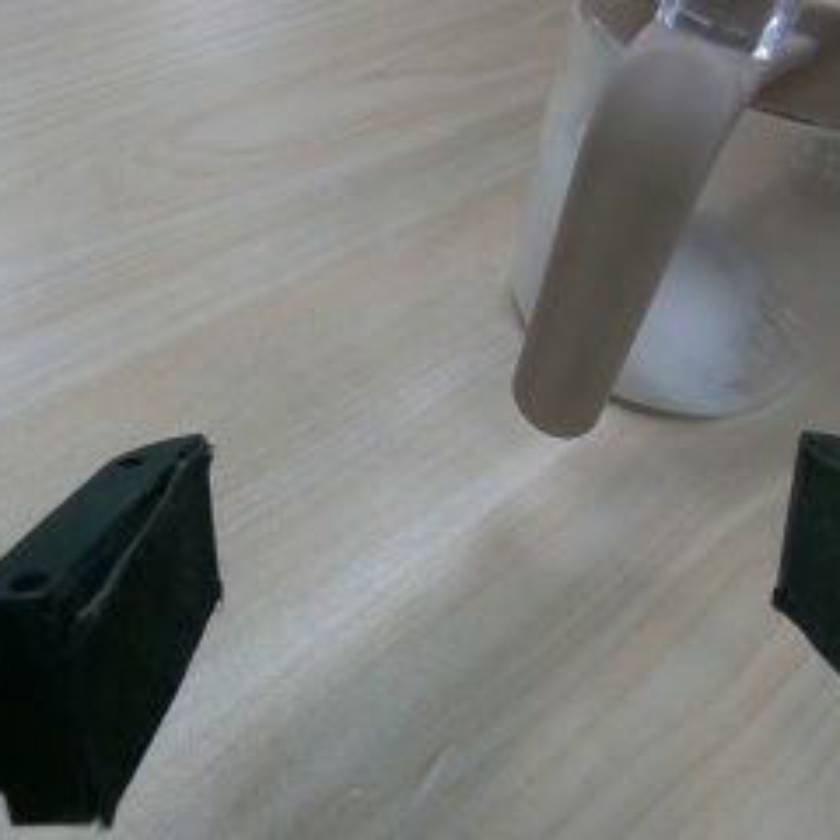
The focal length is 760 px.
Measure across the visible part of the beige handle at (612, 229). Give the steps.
Actual size: about 6.5 cm
Endpoints: (518, 408), (712, 44)
Apparent size = sqrt((712 - 518)^2 + (408 - 44)^2) = 412 px
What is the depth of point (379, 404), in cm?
17.4
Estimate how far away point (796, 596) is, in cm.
9.5
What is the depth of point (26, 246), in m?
0.193
